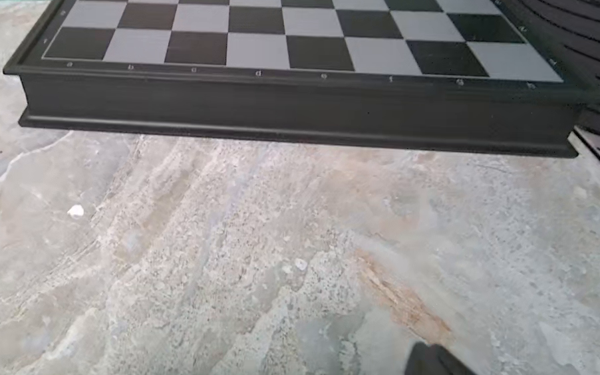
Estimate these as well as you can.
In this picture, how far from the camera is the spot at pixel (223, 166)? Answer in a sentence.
The camera sees the spot at pixel (223, 166) at a depth of 10.6 inches.
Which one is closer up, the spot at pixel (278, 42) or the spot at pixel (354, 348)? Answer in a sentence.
Looking at the spot at pixel (278, 42) and the spot at pixel (354, 348), what sits nearer the lens is the spot at pixel (354, 348).
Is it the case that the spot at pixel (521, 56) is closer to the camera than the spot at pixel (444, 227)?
no
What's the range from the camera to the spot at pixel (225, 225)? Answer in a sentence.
The spot at pixel (225, 225) lies at roughly 9.5 inches from the camera.
